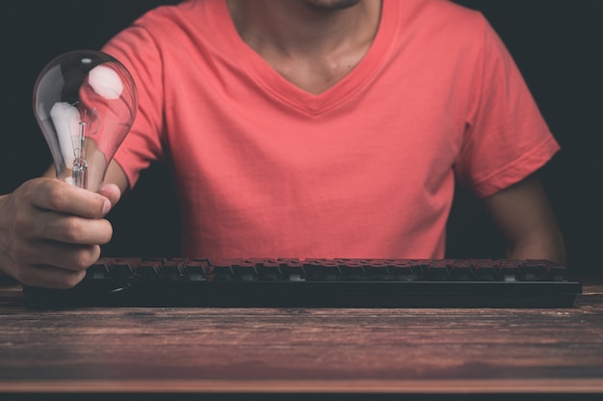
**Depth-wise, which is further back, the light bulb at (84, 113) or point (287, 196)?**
That would be point (287, 196).

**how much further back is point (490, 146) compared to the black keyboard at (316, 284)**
Point (490, 146) is 0.377 meters farther back.

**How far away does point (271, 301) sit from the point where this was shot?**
Maybe 0.741 meters.

